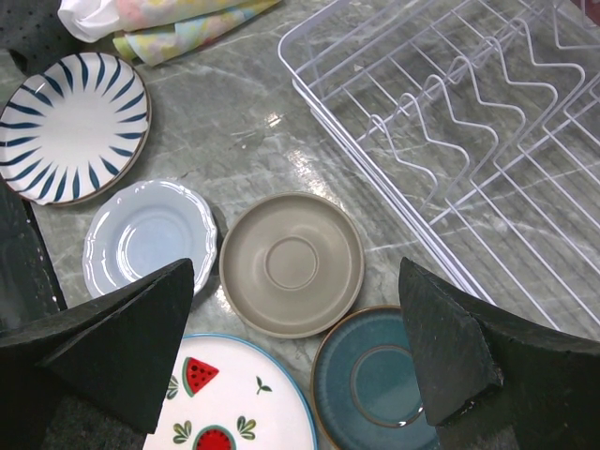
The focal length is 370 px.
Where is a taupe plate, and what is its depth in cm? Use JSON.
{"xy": [292, 260], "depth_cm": 37.1}
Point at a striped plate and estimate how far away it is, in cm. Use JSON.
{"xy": [76, 122], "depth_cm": 44.9}
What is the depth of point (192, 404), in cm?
34.7
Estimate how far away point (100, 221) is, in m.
0.398
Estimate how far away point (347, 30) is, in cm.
43.9
